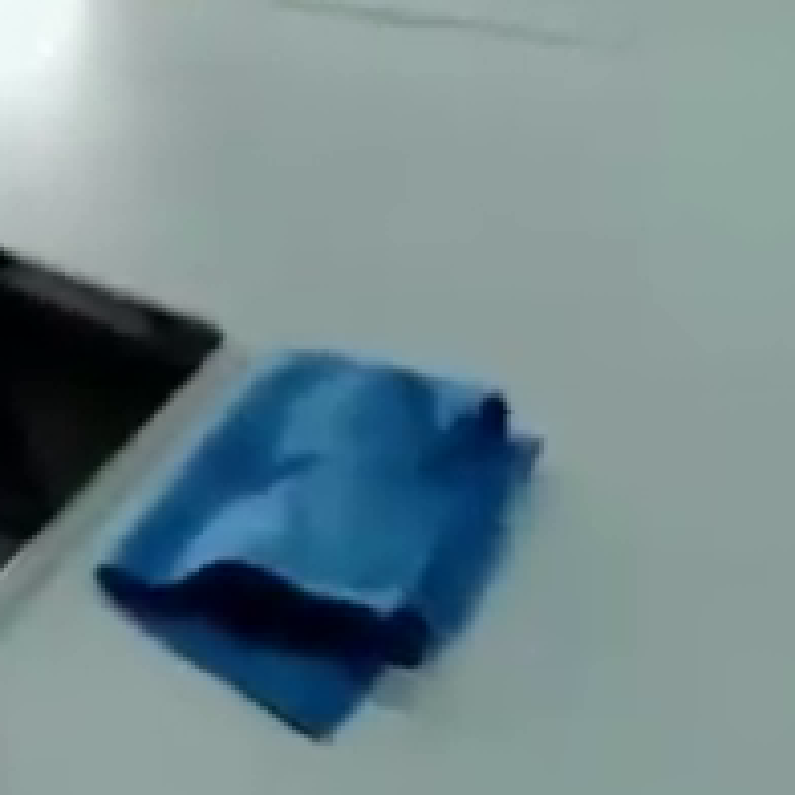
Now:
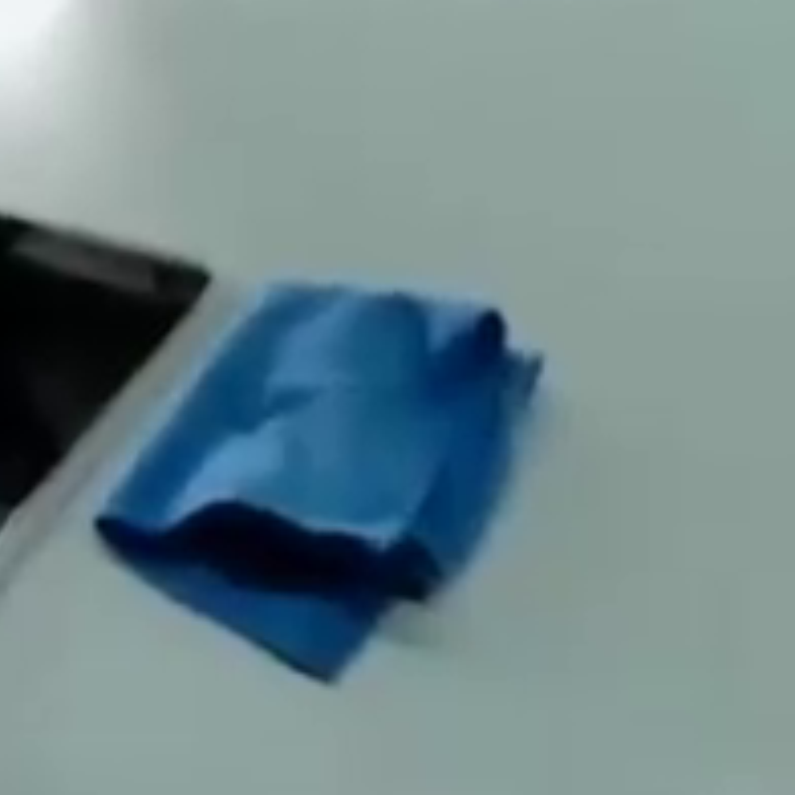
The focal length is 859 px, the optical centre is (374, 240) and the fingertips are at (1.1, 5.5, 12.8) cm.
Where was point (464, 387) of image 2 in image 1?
[466, 465]
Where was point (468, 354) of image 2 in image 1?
[472, 435]
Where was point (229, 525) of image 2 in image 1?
[231, 583]
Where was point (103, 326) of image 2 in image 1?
[101, 368]
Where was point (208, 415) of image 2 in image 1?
[216, 475]
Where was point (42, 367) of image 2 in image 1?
[35, 399]
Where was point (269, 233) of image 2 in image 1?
[279, 297]
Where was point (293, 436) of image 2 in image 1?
[297, 501]
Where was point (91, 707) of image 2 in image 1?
[86, 750]
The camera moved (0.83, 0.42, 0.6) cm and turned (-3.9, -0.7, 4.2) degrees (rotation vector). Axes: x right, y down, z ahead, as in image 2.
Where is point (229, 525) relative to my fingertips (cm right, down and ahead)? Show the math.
Match in image 1: (231, 583)
Lens distortion: large, but it has little effect on this depth
With the camera's turn undone = (231, 583) rotated by (3.9, 0.7, -4.2) degrees = (268, 525)
Shift in x = 268 - 229 = 39 px
Pixels from centre = 268 - 374 = -106 px
Depth = (focal length * move right - pixels from centre * move ahead) / shift = (859 * 0.83 - (-106) * 0.6) / 39 = (712.97 - (-63.6)) / 39 = 776.57 / 39 = 19.9 cm
Right of the camera: about -3.5 cm
Down from the camera: about 6.9 cm
From the fingertips = (right, down, depth) - fingertips = (-3.5, 6.9, 19.9) - (1.1, 5.5, 12.8) = (-4.6, 1.4, 7.1) cm
If I closed now, would that point be between the fingertips? no
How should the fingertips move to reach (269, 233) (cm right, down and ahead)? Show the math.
Match in image 1: (279, 297)
Lens distortion: small
With the camera's turn undone = (279, 297) rotated by (3.9, 0.7, -4.2) degrees = (292, 245)
Shift in x = 292 - 269 = 23 px
Pixels from centre = 292 - 374 = -82 px
Depth = (focal length * move right - pixels from centre * move ahead) / shift = (859 * 0.83 - (-82) * 0.6) / 23 = (712.97 - (-49.2)) / 23 = 762.17 / 23 = 33.1 cm
Right of the camera = (x - centre x) * depth / focal length = (269 - 374) * 33.1 / 859 = -4.0 cm
Down from the camera = (y - centre y) * depth / focal length = (233 - 240) * 33.1 / 859 = -0.3 cm
From the fingertips = (right, down, depth) - fingertips = (-4.0, -0.3, 33.1) - (1.1, 5.5, 12.8) = (-5.1, -5.8, 20.3) cm
If I closed now, would that point be between the fingertips? no
